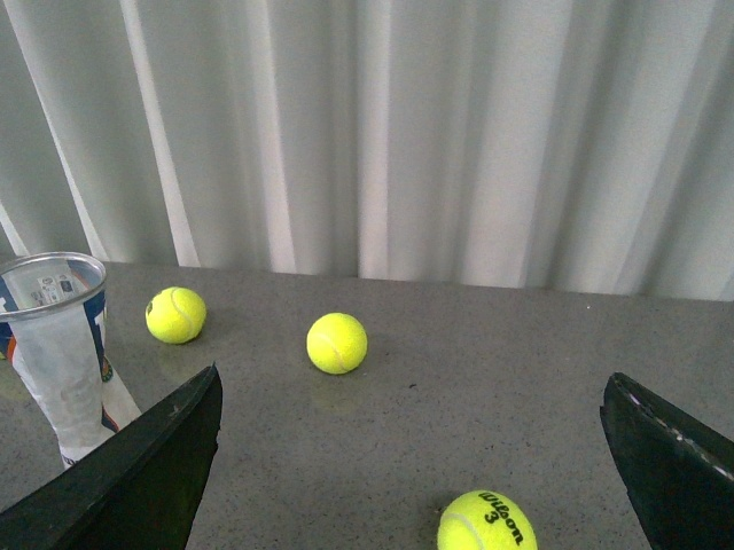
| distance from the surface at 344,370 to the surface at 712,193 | 55 centimetres |
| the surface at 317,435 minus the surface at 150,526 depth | 37 centimetres |
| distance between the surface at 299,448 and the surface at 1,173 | 66 centimetres |
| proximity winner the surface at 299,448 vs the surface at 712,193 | the surface at 299,448 |
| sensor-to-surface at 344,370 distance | 51 centimetres |
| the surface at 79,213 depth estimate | 70 centimetres |
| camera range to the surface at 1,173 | 70 centimetres |
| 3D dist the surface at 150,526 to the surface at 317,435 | 39 centimetres |
